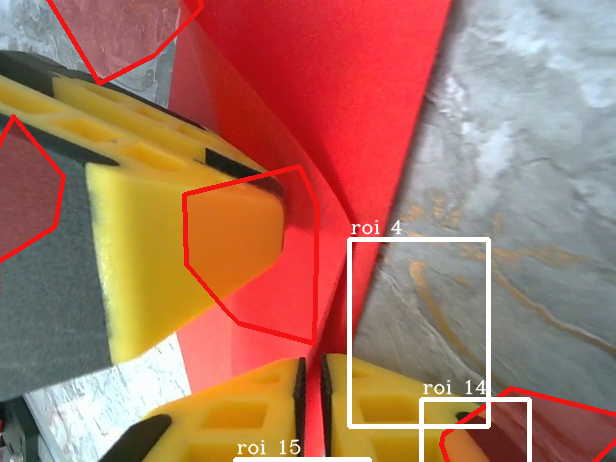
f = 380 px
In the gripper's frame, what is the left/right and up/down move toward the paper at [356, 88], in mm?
right: 9, up: 65

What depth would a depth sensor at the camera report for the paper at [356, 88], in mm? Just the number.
82

